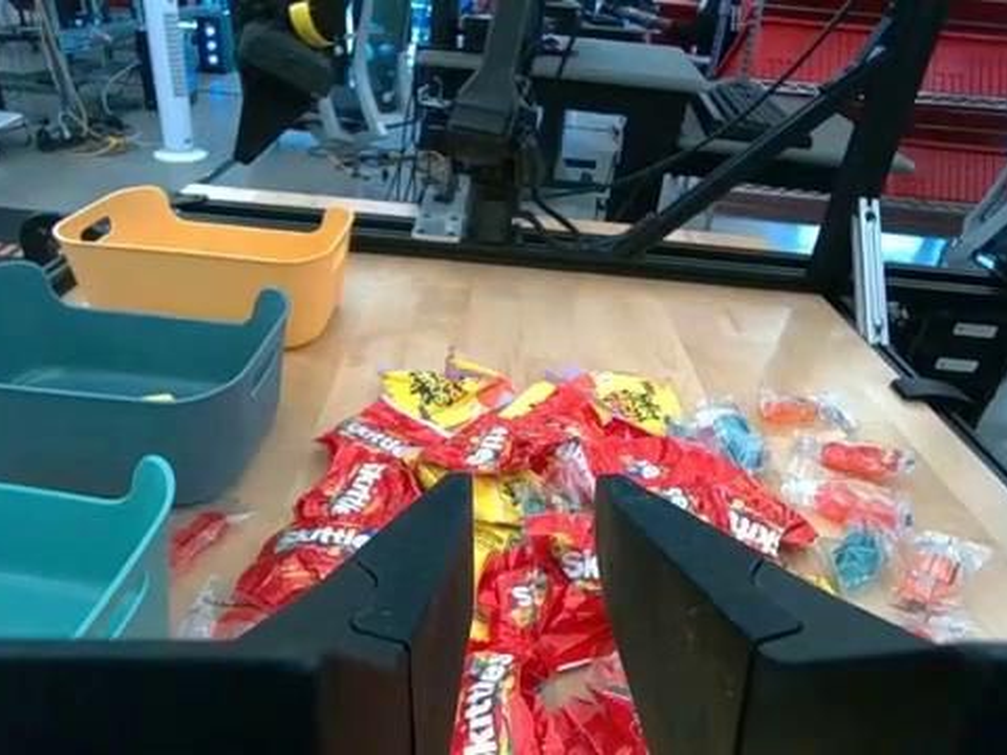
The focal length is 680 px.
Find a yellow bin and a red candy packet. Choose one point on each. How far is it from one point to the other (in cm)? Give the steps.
Yellow bin: pixel (168, 265), depth ≈ 47.7 cm
Red candy packet: pixel (363, 491), depth ≈ 36.8 cm
Difference across the image ≈ 21.2 cm
Depth difference = 47.7 - 36.8 = 10.9 cm
Distance = √(difference across the image² + depth difference²) = √(21.2² + 10.9²) = 23.8 cm
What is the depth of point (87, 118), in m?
3.710
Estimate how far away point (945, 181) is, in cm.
250.9
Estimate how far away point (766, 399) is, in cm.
52.1
